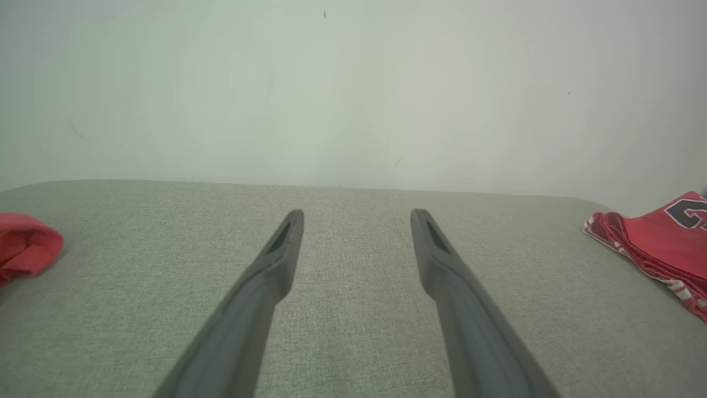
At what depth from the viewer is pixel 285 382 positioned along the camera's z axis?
162mm

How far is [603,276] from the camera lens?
31.3 cm

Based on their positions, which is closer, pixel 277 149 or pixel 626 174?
pixel 277 149

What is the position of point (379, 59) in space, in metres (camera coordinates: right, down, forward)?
(0.048, -0.281, 0.496)

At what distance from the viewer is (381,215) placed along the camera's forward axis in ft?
1.168

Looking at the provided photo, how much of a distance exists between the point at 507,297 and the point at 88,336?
0.331 meters

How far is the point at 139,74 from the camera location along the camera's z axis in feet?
1.385

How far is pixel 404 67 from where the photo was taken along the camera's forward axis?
51.2cm

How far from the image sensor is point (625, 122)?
0.693 metres

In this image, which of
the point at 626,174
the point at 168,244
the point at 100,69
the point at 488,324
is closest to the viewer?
the point at 488,324

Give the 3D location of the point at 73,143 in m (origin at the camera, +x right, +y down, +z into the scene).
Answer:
(-0.495, -0.117, 0.444)

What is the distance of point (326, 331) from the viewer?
0.194m

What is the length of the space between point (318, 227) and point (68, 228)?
0.250 m

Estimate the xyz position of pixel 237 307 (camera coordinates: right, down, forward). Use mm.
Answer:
(-30, 25, 68)

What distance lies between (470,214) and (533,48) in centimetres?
42.7

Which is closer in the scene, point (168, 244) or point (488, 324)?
point (488, 324)

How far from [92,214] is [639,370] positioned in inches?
21.29

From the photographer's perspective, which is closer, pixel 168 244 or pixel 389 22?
pixel 168 244

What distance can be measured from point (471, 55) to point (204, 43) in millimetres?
493

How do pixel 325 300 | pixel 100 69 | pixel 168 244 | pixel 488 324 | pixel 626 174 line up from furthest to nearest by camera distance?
pixel 626 174
pixel 100 69
pixel 168 244
pixel 325 300
pixel 488 324

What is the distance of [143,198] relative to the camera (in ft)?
1.029

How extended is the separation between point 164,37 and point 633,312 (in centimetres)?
72.3

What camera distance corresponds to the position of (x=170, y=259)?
0.753 feet
